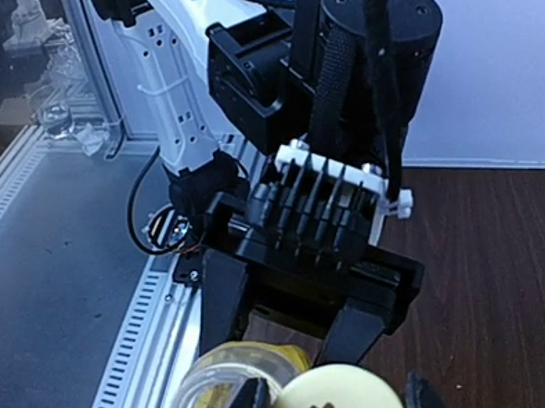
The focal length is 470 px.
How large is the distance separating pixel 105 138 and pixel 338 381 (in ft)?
2.746

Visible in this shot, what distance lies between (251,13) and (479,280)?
1.470 ft

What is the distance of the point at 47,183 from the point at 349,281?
2.506 ft

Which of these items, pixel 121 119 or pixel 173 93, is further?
pixel 121 119

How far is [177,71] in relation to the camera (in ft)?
1.576

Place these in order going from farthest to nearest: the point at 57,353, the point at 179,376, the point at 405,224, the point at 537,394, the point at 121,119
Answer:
the point at 121,119 > the point at 405,224 > the point at 57,353 > the point at 179,376 > the point at 537,394

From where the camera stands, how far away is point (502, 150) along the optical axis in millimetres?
726

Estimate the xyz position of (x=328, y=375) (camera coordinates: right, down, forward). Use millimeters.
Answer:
(11, 36, 94)

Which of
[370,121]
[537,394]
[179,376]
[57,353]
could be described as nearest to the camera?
[370,121]

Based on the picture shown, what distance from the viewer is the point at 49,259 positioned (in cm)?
67.7

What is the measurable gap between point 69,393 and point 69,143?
52.7 cm

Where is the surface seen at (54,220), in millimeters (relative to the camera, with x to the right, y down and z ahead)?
(-367, 35, 737)

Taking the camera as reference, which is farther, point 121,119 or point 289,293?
point 121,119

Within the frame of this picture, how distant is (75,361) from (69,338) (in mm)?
38

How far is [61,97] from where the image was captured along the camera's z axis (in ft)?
2.959

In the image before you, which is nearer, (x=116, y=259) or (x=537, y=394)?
(x=537, y=394)

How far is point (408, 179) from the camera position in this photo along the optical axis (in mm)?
703

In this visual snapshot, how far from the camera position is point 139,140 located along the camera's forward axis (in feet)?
2.807

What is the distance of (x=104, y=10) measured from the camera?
41.3cm

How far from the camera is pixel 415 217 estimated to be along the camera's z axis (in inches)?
25.50

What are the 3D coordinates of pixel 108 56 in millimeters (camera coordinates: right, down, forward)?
(-284, -243, 740)

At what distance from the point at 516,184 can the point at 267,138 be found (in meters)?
0.544

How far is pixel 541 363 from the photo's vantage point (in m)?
0.464
